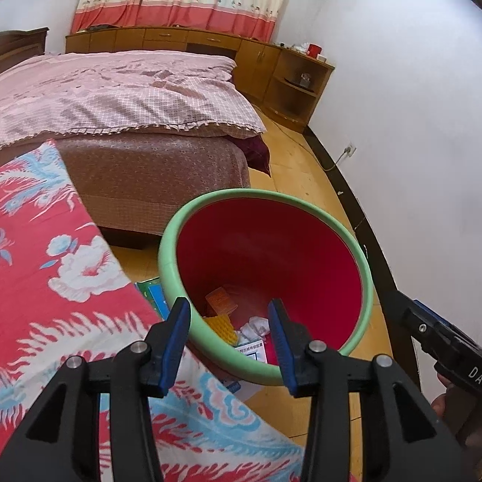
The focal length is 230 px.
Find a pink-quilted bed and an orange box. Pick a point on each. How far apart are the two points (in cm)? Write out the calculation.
Pink-quilted bed: pixel (106, 100), depth ≈ 45.4 cm
Orange box: pixel (223, 299), depth ≈ 41.0 cm
Gap in the image plane ≈ 58.7 cm
Depth gap = 45.4 − 41.0 = 4.4 cm
Total distance = √(gap in the image plane² + depth gap²) = √(58.7² + 4.4²) = 58.9 cm
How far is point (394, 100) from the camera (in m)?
0.870
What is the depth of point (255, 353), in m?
0.339
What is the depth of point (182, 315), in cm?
10.5
